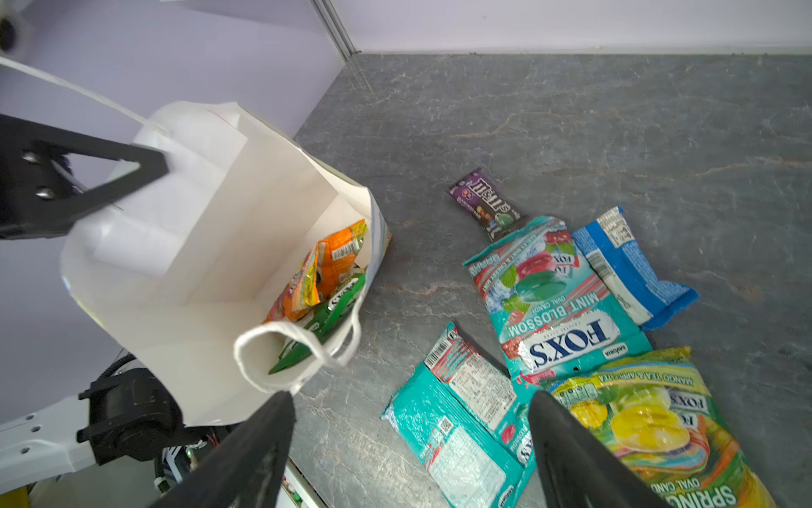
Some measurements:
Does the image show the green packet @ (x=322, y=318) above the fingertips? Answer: Yes.
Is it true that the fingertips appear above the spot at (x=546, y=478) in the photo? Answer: Yes.
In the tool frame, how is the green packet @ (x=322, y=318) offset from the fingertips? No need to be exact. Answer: Go 4 in left, 5 in down and 7 in forward.
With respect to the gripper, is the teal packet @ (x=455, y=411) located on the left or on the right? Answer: Looks like right.
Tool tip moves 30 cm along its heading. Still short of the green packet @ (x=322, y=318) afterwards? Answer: No.
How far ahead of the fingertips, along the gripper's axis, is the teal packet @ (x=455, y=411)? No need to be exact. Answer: The teal packet @ (x=455, y=411) is 5 in ahead.
